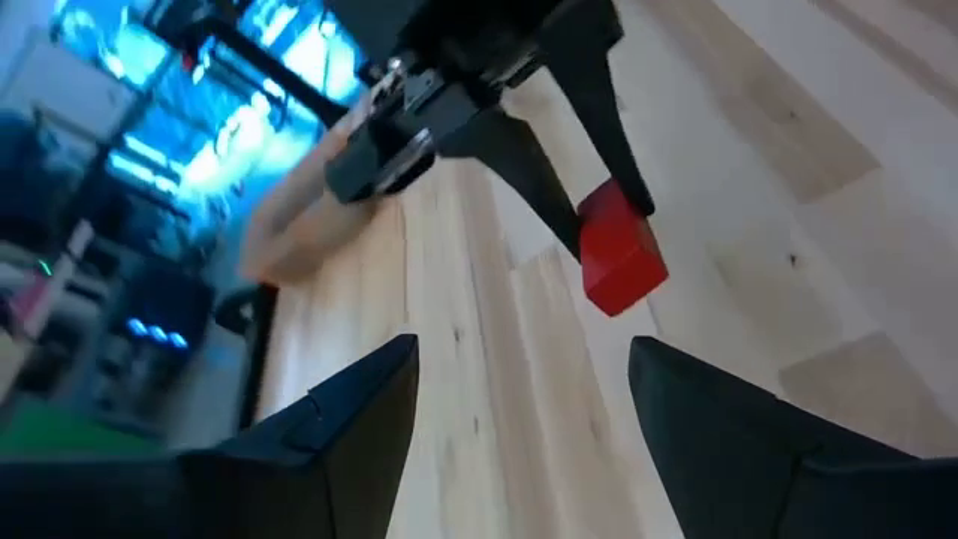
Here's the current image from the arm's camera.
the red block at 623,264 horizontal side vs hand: Right
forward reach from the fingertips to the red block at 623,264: 4.8 centimeters
